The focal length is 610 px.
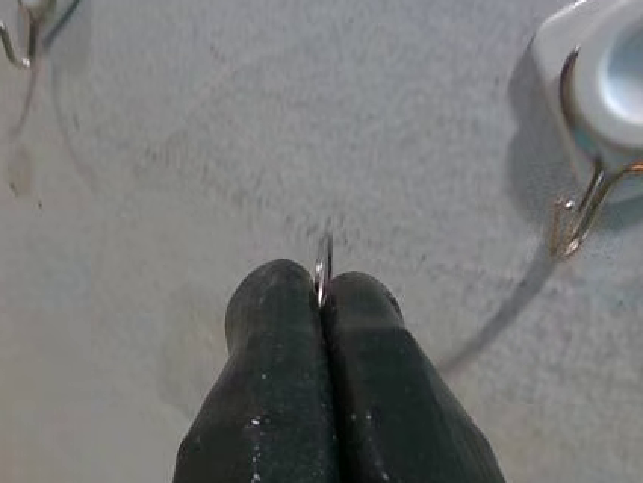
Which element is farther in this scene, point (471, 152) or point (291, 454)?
point (471, 152)

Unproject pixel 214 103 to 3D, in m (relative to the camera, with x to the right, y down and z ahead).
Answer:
(-0.035, -0.045, 0.204)

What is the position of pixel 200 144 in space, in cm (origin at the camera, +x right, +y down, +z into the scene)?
(-4.1, -3.3, 21.1)

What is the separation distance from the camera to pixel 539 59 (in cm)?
13.5

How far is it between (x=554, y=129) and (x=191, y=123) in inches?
4.80

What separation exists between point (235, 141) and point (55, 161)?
0.371 ft

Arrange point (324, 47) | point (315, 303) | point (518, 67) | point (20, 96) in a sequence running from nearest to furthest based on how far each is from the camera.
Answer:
point (315, 303) < point (518, 67) < point (324, 47) < point (20, 96)

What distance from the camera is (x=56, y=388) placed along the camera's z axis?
0.292 metres

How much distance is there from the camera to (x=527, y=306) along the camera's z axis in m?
0.147

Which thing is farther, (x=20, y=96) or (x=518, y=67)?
(x=20, y=96)

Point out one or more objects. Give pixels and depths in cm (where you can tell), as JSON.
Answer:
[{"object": "keys", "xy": [323, 267]}, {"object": "wall", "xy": [179, 100], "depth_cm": 21.4}]

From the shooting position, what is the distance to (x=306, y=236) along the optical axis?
0.612ft

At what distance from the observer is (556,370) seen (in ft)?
0.473

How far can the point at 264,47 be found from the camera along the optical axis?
0.187 meters

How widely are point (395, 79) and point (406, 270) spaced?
0.049m

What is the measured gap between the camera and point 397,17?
6.26 inches

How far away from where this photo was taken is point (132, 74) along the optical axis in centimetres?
22.8

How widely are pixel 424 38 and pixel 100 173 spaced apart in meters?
0.150
